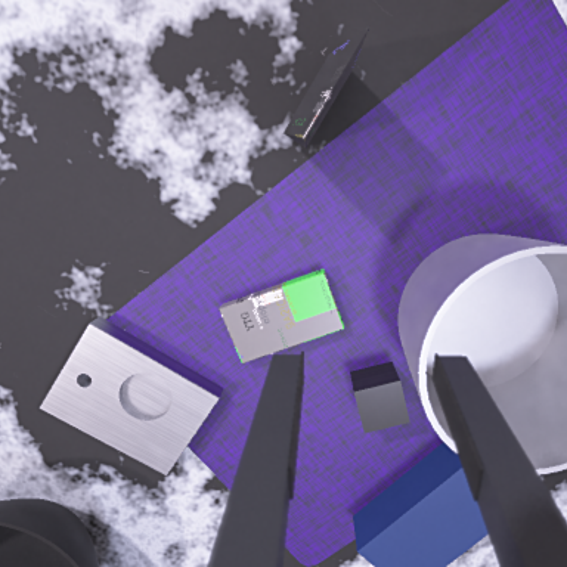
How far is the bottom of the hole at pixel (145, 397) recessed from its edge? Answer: About 0.2 inches.
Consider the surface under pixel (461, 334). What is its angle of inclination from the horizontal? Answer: About 0°.
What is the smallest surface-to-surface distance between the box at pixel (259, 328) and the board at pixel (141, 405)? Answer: About 1.2 inches.
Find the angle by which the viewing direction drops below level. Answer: About 76°.
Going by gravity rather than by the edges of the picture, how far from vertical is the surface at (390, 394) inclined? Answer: About 90°.
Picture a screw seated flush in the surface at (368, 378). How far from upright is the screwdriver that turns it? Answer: About 90°.
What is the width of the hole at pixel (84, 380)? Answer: About 0.4 inches.
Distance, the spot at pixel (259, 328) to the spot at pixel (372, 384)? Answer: About 3.5 inches.
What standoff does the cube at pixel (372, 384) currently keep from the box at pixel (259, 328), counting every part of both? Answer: About 1.5 inches.
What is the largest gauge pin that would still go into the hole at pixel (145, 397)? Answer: About 1.5 inches.
